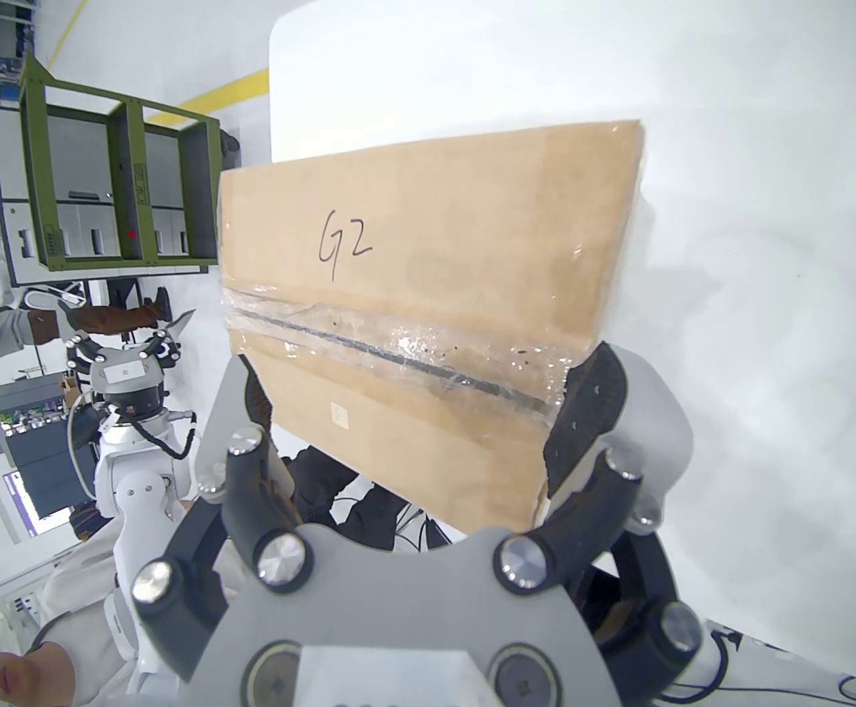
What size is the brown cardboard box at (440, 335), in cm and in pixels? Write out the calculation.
Physical span ≈ 24.1 cm
Opposite edges: (428, 141), (452, 524)
Span in the image = √((452 - 428)² + (524 - 141)²) = 384 px
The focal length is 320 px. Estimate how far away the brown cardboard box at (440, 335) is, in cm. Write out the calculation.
Depth = focal length · physical span / span in the image = 320 · 24.1 / 384 = 20.1 cm
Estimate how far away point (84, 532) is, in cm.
325.3
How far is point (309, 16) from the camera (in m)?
0.373
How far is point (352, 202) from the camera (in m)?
0.201
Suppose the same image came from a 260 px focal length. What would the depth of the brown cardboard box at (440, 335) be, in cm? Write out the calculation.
Depth = focal length · physical span / span in the image = 260 · 24.1 / 384 = 16.3 cm
